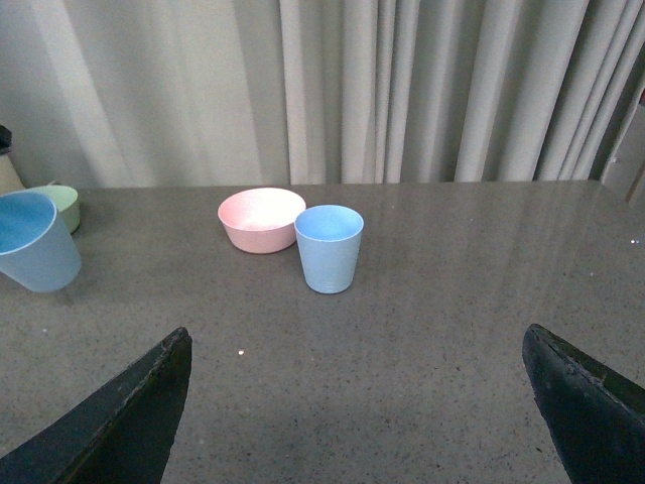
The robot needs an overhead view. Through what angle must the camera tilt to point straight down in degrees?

57

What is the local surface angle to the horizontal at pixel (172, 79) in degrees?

86

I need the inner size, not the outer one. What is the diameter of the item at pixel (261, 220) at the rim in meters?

0.11

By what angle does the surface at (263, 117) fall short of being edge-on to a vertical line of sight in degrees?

4

